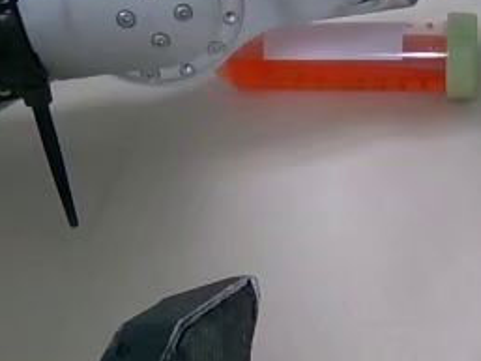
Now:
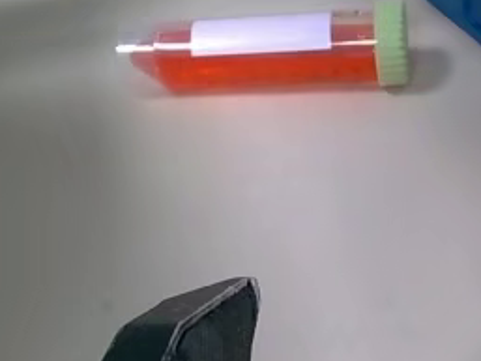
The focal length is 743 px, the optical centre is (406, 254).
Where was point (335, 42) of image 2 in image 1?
[406, 53]
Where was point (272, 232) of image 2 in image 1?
[344, 241]
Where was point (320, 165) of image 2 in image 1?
[393, 175]
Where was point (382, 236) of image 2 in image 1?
[455, 252]
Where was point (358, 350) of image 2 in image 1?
out of view
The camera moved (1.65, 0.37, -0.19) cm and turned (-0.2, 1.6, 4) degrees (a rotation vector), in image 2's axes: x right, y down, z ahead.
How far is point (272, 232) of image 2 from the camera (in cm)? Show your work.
Match in image 1: (344, 241)
Lens distortion: small
Without the rotation = (344, 241) rotated by (0.2, -1.6, -4) degrees = (322, 243)
Parallax in x = 322 - 272 = 50 px
Pixels from centre = 322 - 406 = -84 px
Depth = (focal length * move right - pixels from centre * move ahead) / parallax = (743 * 1.65 - (-84) * (-0.19)) / 50 = (1225.95 - 15.96) / 50 = 1209.99 / 50 = 24.2 cm
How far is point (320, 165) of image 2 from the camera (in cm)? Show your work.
Match in image 1: (393, 175)
Lens distortion: small
Without the rotation = (393, 175) rotated by (0.2, -1.6, -4) degrees = (367, 174)
Parallax in x = 367 - 320 = 47 px
Pixels from centre = 367 - 406 = -39 px
Depth = (focal length * move right - pixels from centre * move ahead) / parallax = (743 * 1.65 - (-39) * (-0.19)) / 47 = (1225.95 - 7.41) / 47 = 1218.54 / 47 = 25.9 cm
